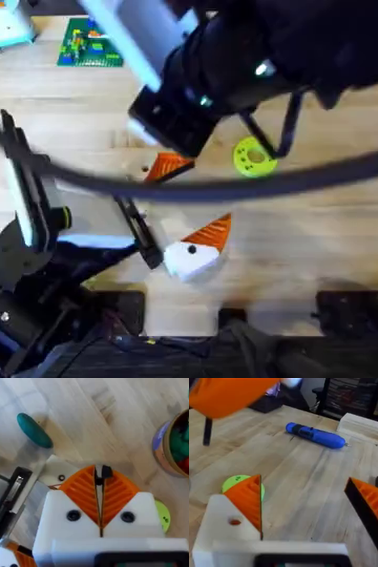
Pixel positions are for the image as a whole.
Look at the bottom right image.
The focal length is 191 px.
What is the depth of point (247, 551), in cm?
8.3
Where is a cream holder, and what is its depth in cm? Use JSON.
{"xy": [361, 431], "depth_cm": 76.1}
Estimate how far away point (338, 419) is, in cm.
169.0
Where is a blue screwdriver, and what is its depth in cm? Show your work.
Pixel: (315, 434)
Opposite edges: (285, 427), (345, 444)
Size in the image = sqrt((345 - 285)**2 + (444 - 427)**2) = 62 px
Real size ~ 21.3 cm
Depth = focal length * real size / size in the image = 191 * 21.3 / 62 = 65.6 cm
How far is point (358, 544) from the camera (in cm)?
34.4
